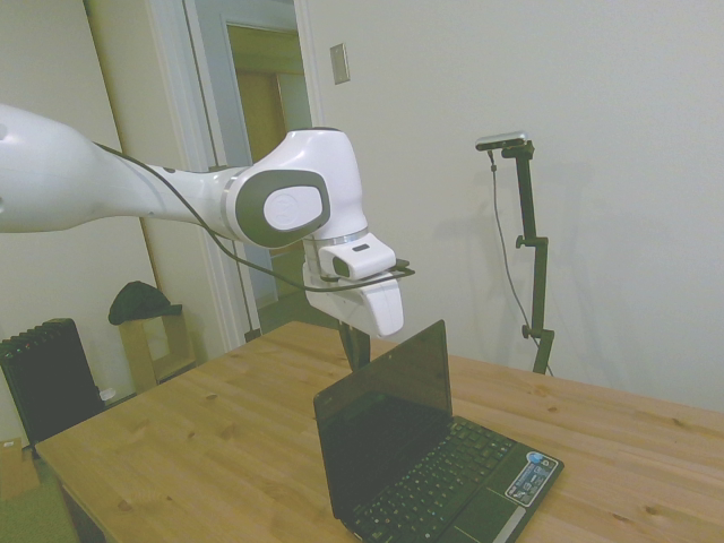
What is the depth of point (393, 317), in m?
0.536
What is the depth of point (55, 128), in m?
0.376
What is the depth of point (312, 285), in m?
0.658
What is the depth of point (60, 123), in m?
0.386
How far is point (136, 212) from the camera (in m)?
0.509
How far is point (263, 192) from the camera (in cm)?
47.0
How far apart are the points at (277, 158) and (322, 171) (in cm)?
5.3
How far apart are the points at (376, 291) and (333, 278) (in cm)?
7.8
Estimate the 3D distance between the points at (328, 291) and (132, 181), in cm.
27.4
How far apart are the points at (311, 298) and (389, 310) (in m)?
0.180
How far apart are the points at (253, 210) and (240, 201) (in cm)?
1.8
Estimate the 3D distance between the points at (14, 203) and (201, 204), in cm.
21.8
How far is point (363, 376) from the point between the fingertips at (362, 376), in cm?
1.0
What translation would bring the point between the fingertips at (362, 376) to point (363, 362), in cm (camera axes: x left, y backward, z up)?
-0.2, 1.8, 2.4
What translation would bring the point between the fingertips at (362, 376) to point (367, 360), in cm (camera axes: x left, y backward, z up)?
-0.6, 1.6, 2.6
